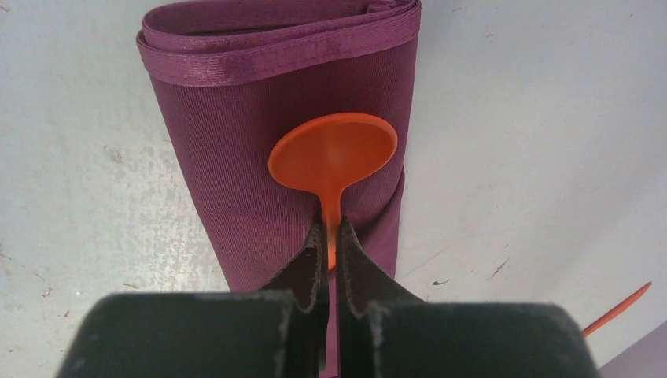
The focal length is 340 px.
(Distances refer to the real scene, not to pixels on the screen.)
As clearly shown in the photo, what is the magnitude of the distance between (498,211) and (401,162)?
88 millimetres

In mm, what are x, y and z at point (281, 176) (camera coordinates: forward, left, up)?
(120, 19, 5)

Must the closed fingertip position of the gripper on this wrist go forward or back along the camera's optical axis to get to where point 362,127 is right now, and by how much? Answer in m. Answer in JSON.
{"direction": "back", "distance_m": 0.036}

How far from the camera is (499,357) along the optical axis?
30 mm

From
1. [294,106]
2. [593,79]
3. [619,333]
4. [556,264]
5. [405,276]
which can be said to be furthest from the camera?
[619,333]

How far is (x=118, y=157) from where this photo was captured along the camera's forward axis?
0.426 feet

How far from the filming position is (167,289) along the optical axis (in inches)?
7.05

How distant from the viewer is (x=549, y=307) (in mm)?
33

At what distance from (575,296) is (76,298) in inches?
14.66

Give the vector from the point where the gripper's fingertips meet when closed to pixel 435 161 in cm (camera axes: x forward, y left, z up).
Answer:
(1.9, -5.1, 3.1)

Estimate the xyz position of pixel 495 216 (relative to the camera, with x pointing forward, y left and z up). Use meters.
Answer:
(0.206, -0.097, -0.017)

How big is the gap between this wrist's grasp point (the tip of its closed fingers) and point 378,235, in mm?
33

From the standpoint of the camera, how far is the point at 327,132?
113 millimetres

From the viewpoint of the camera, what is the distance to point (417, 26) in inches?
4.40

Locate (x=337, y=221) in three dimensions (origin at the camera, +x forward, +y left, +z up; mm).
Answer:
(140, -1, -13)

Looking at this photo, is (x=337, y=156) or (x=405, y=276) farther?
(x=405, y=276)

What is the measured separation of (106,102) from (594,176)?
25.4 centimetres

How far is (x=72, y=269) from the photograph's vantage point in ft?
0.52

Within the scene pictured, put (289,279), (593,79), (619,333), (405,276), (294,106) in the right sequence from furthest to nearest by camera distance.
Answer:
(619,333), (405,276), (593,79), (294,106), (289,279)

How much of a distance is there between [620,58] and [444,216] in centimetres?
11.1

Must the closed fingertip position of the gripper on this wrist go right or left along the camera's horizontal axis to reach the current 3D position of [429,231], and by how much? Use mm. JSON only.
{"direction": "right", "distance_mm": 57}

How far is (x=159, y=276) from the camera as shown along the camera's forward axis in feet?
0.56

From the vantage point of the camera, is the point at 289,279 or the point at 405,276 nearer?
the point at 289,279

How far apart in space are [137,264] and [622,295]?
16.21 inches

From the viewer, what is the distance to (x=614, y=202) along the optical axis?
0.746ft

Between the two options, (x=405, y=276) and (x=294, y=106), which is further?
(x=405, y=276)

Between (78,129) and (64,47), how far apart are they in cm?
2.9
